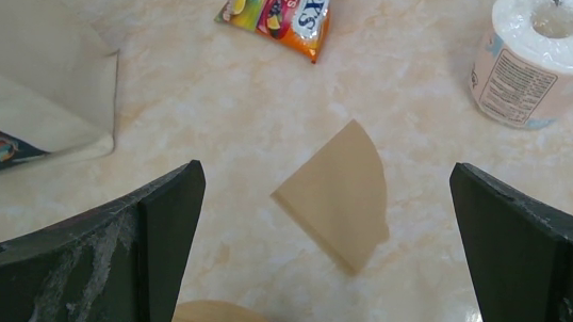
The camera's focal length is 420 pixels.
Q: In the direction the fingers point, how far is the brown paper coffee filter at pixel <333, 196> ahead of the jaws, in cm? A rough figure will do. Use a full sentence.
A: The brown paper coffee filter at pixel <333, 196> lies ahead of the gripper tips, along the gripper axis, by 12 cm.
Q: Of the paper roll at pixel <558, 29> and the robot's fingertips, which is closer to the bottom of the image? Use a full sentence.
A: The robot's fingertips are closer to the bottom edge than the paper roll at pixel <558, 29>.
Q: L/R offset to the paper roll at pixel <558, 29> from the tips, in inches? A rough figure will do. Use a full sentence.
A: To line the gripper up with the paper roll at pixel <558, 29>, it needs to move 8 in right.
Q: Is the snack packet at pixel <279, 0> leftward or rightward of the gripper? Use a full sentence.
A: For alignment with the snack packet at pixel <279, 0>, the direction of travel is left.
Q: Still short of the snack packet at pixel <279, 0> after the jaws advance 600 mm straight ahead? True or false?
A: false
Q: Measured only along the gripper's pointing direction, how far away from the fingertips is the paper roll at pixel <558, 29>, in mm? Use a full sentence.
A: The remaining forward travel before the fingers are even with the paper roll at pixel <558, 29> is 201 mm.
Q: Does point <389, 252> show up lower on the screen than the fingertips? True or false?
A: True.
